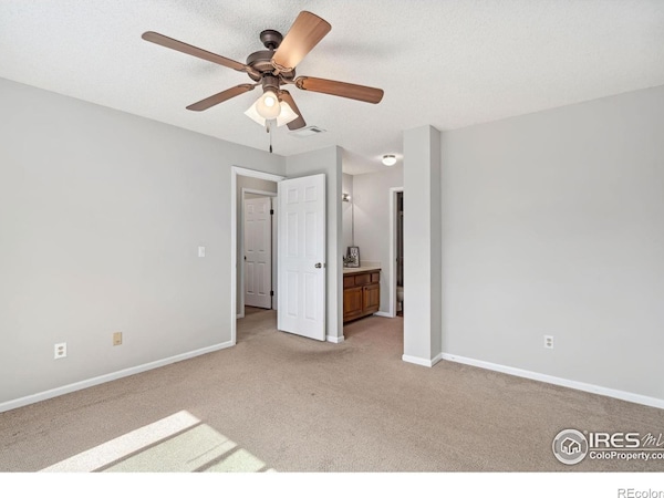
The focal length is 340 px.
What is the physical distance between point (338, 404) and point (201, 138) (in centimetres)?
297

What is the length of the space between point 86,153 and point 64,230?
0.67 meters

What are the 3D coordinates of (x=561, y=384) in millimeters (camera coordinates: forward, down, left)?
(2912, 1153, -1955)

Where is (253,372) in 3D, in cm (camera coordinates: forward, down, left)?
(320, 115, 72)

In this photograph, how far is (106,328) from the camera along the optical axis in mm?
3004

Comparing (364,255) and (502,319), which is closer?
(502,319)

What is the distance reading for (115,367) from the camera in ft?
10.0

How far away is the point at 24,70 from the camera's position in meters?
2.36

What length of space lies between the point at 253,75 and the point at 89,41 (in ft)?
3.23

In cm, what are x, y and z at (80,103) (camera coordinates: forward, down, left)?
(283, -119, 206)

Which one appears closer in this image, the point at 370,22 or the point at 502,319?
the point at 370,22

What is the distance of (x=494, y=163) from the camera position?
327 centimetres

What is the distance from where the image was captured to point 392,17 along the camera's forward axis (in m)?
1.79

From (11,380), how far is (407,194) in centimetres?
359

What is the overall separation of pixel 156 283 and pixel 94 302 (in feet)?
1.74

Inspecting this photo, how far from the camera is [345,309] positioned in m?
4.96

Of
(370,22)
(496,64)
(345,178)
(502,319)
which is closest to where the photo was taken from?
(370,22)

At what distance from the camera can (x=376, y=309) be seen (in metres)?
5.69

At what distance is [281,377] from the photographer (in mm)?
3077

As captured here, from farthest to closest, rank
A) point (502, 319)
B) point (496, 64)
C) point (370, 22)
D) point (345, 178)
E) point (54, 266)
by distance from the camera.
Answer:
point (345, 178)
point (502, 319)
point (54, 266)
point (496, 64)
point (370, 22)

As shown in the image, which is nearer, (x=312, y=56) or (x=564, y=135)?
(x=312, y=56)

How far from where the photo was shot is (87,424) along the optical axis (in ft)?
7.55

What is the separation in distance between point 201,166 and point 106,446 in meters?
2.64
